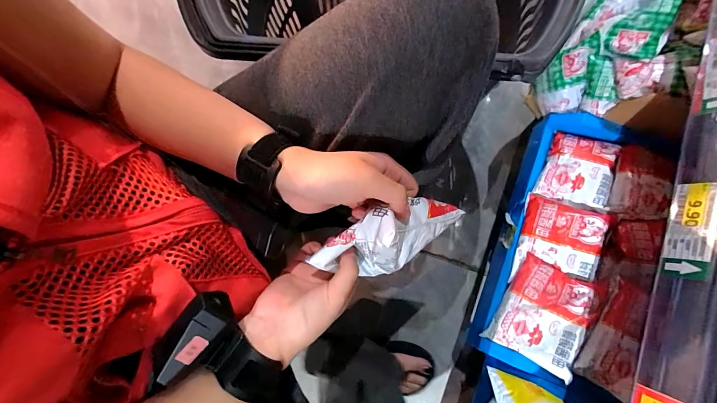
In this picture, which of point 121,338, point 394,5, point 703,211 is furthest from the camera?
point 703,211

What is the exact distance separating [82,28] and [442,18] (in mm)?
266

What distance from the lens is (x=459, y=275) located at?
0.713m

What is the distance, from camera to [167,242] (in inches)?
11.31

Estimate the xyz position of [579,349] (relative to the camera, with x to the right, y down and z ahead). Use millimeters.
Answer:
(288, 192, 434)

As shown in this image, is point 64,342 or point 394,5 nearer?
point 64,342

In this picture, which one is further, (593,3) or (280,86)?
(593,3)

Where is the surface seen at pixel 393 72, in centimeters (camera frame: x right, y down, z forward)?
(2.4, -9.0, 23.3)

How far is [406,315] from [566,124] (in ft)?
1.522

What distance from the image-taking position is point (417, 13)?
0.716ft

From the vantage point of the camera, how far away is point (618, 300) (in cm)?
44.4

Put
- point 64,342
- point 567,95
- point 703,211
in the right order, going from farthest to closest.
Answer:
point 567,95
point 703,211
point 64,342

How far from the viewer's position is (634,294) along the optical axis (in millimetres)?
437

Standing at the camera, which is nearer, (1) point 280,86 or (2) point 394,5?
(2) point 394,5

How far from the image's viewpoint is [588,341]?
17.15 inches

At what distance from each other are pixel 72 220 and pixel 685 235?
0.511 m

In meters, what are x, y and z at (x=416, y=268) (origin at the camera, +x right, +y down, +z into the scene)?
(0.124, 0.143, 0.716)

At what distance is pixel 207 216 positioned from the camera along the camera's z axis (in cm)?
30.5

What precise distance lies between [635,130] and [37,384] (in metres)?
0.684

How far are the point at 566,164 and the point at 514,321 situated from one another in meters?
0.252

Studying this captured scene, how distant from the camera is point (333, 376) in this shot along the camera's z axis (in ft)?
1.719

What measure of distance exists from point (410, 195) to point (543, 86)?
43.1cm

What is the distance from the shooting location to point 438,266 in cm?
71.7
